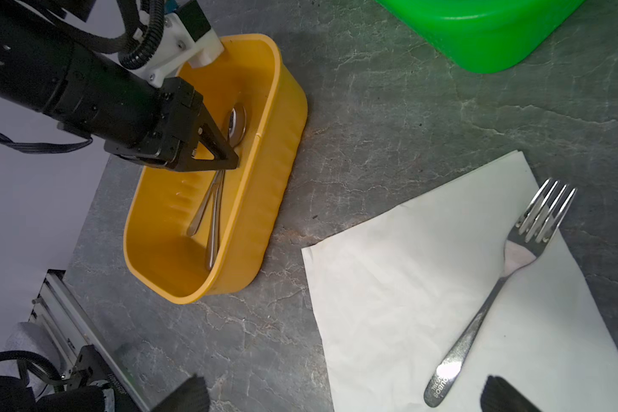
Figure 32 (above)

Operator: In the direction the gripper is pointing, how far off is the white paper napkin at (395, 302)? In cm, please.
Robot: About 11.8 cm
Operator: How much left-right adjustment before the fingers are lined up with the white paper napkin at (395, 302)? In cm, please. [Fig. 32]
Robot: 4.4 cm right
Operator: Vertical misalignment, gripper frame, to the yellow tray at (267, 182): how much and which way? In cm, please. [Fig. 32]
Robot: 0.3 cm up
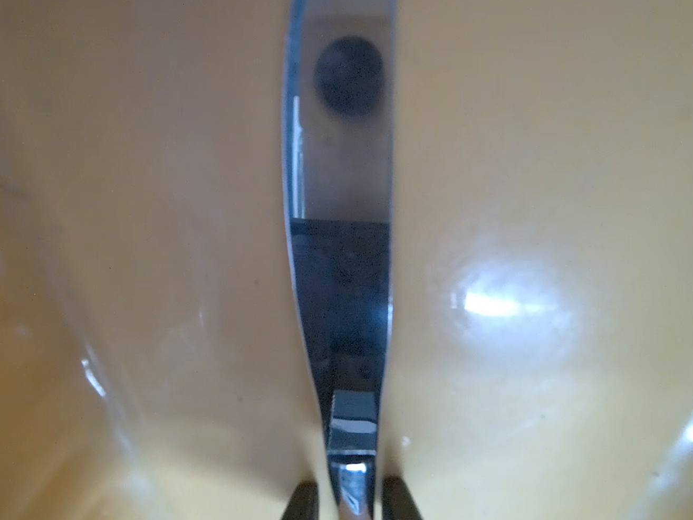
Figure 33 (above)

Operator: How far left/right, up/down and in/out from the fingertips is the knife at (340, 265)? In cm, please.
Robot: 0.0 cm right, 6.6 cm up and 0.5 cm back
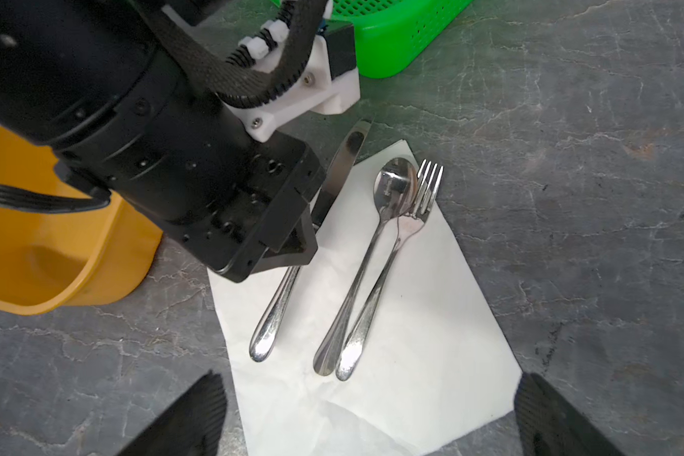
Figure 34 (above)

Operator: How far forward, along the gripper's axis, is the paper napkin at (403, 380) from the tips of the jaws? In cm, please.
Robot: About 9.7 cm
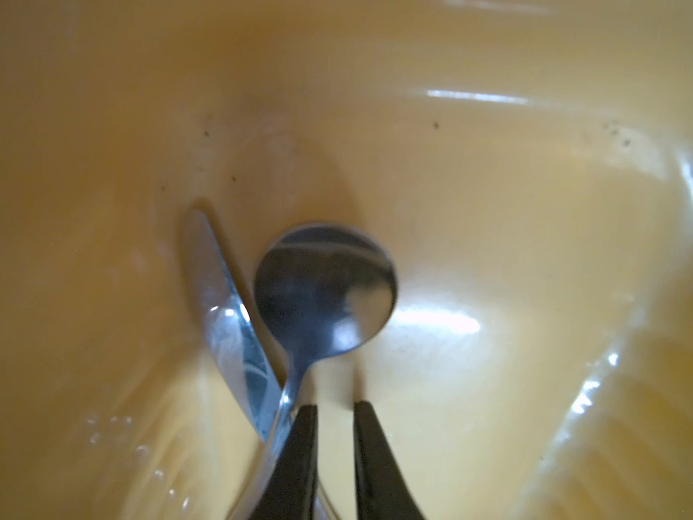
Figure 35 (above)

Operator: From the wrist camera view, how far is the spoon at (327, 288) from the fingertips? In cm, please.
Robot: About 4.6 cm
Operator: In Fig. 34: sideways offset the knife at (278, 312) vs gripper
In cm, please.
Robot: 6.8 cm left
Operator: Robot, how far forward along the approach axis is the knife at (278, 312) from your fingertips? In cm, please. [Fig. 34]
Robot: About 14.1 cm
